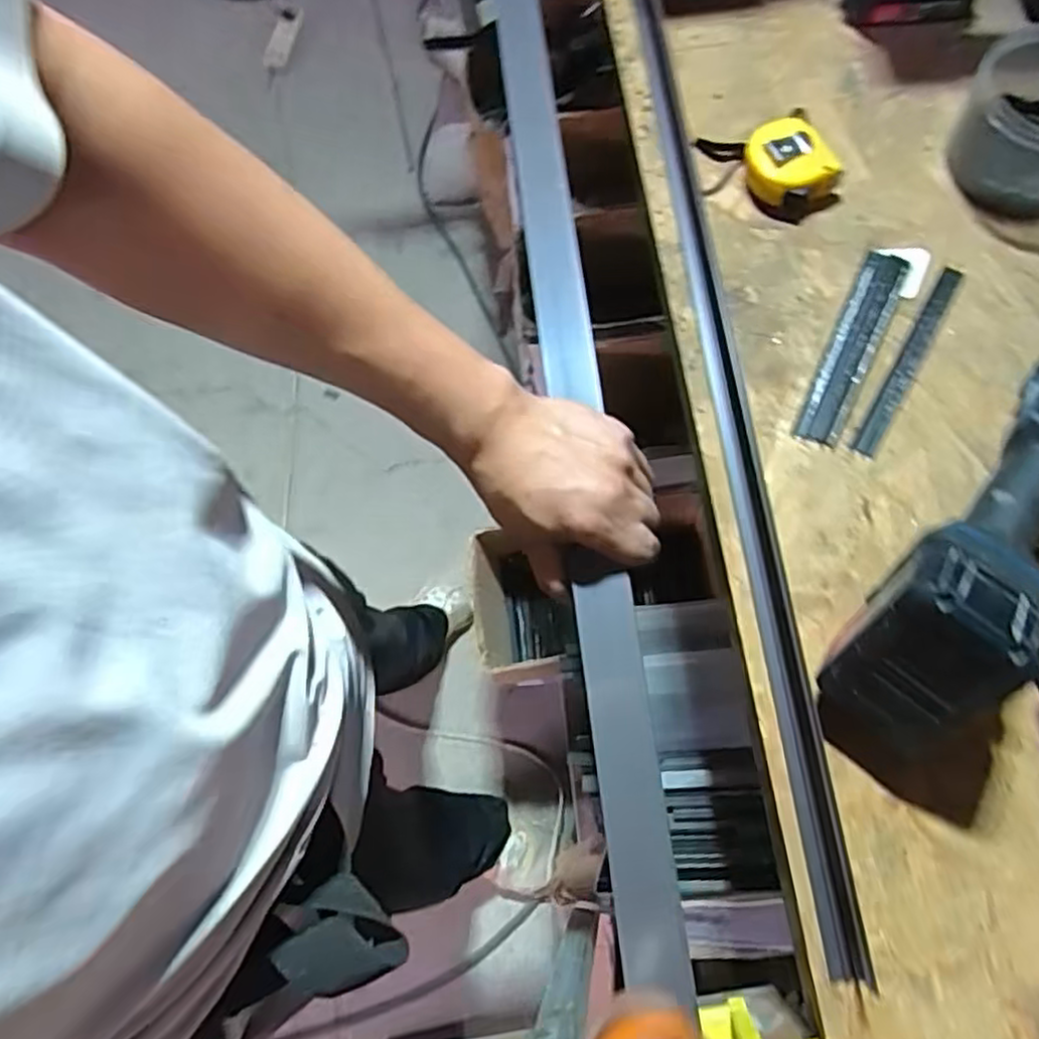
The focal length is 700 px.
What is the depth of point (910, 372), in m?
0.514
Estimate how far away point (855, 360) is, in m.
0.516
